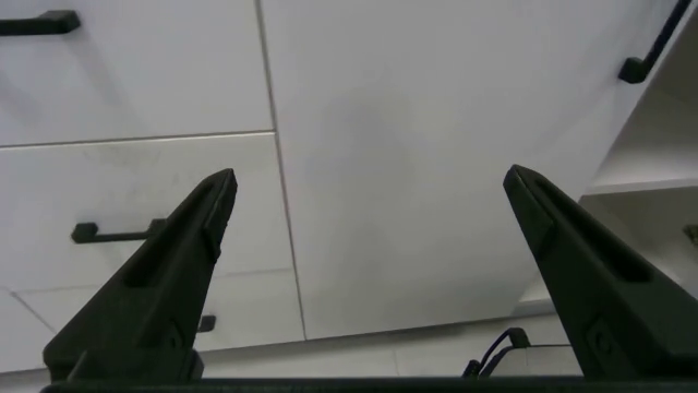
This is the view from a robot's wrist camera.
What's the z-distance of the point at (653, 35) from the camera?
Roughly 34.1 cm.
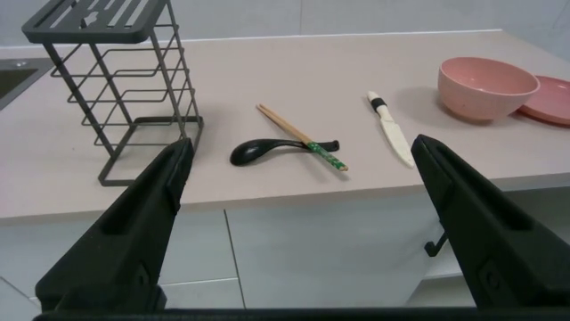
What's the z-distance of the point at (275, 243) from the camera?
Roughly 47.2 cm.
